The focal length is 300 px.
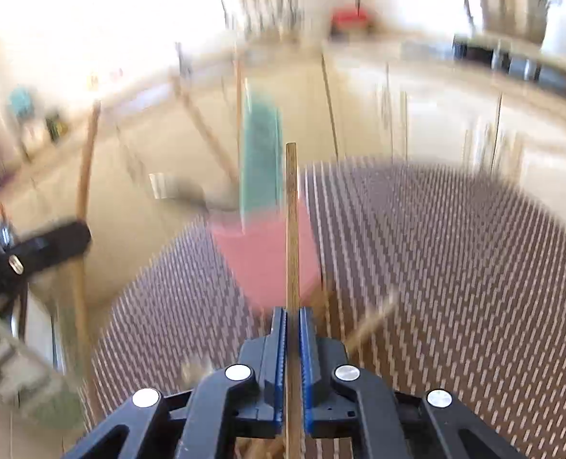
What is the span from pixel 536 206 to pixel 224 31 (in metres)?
1.700

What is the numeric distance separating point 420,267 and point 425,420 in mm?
229

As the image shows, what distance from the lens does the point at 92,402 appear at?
0.211 meters

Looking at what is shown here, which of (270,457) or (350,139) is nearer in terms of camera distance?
(270,457)

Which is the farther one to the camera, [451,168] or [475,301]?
[451,168]

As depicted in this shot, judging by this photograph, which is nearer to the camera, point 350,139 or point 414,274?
point 414,274

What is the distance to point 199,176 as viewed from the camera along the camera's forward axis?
46.78 inches

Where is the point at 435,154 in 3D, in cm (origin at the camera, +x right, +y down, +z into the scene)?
(45.6, -23.1, 79.0)

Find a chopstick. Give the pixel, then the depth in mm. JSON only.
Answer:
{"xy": [368, 325], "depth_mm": 228}

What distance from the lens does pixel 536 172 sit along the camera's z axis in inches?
18.66

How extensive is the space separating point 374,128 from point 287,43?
2.943ft

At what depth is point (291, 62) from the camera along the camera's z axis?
3.517ft

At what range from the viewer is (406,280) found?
0.837 ft

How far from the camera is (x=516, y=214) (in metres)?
0.278

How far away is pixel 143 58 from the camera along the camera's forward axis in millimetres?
1311

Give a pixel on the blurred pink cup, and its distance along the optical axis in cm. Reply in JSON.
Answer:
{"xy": [267, 253], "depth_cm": 22.0}

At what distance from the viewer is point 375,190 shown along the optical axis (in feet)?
1.213

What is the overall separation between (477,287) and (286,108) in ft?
3.656

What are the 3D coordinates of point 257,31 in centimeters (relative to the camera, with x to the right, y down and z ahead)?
(-15.6, -113.7, 142.5)
